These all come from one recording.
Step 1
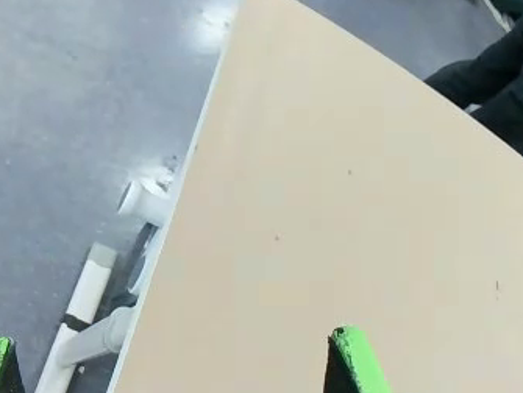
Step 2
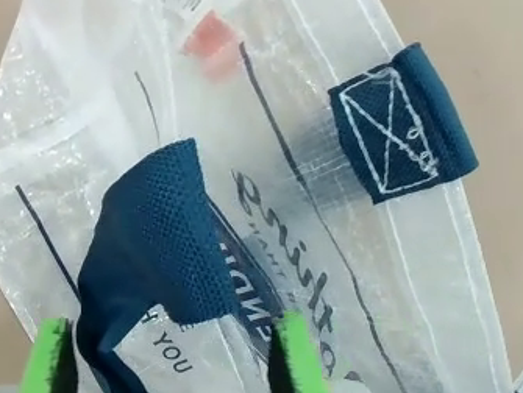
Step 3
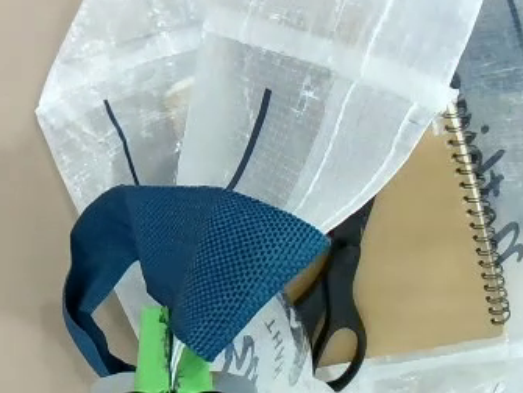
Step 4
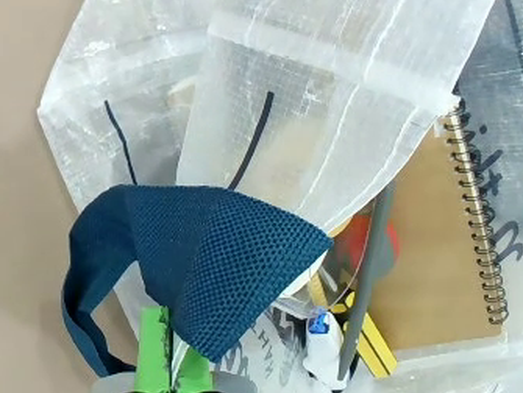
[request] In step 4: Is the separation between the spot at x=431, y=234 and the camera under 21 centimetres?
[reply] no
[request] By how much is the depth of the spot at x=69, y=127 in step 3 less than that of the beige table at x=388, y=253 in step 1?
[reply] 16.6 centimetres
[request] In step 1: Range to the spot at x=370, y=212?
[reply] 44.5 centimetres
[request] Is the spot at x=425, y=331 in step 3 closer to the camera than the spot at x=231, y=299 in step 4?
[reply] no
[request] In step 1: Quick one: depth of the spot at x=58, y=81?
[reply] 133.4 centimetres
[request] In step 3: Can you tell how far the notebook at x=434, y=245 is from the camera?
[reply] 30.1 centimetres
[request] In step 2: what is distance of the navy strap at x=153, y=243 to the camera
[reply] 13.9 centimetres
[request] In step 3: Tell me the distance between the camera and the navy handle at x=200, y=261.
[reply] 13.7 centimetres
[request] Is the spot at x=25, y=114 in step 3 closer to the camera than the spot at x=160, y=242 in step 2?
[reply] no
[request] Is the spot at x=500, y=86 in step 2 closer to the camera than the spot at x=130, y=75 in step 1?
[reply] yes
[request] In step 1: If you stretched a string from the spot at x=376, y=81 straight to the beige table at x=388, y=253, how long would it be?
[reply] 16.1 centimetres
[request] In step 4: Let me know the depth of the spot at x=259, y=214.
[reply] 13.3 centimetres
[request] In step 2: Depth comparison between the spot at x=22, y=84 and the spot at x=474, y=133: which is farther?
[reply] the spot at x=474, y=133
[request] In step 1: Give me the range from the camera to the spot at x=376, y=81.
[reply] 50.3 centimetres
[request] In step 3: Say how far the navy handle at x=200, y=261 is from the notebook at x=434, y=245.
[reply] 19.8 centimetres
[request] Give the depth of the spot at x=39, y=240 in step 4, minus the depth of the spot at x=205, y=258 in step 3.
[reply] 13.5 centimetres
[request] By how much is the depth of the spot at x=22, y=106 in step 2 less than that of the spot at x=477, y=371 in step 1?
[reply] 15.6 centimetres
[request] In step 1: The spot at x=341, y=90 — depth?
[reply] 47.6 centimetres
